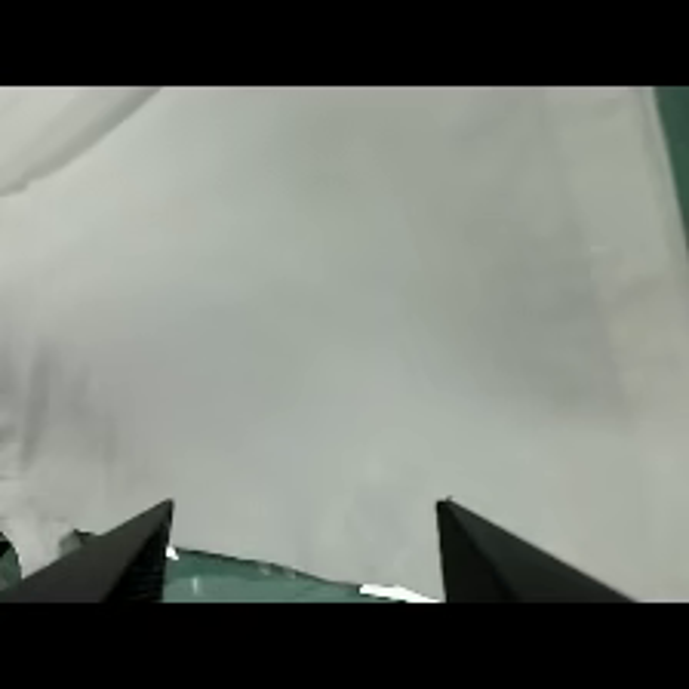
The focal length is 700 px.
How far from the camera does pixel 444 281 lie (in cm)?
21.3

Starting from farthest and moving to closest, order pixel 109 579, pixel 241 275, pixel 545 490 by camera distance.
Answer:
pixel 241 275 → pixel 545 490 → pixel 109 579

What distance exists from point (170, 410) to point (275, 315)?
106mm

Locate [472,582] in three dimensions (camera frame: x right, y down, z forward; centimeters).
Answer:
(4.1, 4.8, 16.8)

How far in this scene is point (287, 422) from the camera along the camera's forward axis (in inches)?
11.44

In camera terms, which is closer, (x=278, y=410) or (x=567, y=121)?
(x=567, y=121)

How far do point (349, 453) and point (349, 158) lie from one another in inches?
4.23

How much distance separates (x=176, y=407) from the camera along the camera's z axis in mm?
350

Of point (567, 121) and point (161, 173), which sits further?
point (161, 173)

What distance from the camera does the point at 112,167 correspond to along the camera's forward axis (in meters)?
0.327

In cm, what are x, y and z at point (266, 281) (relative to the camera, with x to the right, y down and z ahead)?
(-1.3, -3.9, 27.3)

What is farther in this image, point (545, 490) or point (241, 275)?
point (241, 275)

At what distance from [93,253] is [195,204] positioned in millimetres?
97

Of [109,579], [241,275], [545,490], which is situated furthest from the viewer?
[241,275]

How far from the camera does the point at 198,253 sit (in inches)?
11.77

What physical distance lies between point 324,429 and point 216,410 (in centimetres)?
7.1

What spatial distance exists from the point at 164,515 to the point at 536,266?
0.119m

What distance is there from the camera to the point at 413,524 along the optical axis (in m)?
0.254

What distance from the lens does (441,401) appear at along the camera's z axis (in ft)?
0.746

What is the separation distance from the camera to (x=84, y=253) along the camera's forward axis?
371 millimetres

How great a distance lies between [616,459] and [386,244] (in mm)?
94

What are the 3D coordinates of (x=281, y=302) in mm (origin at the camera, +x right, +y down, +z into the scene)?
(-7, -31, 271)

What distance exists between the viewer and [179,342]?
0.331 m
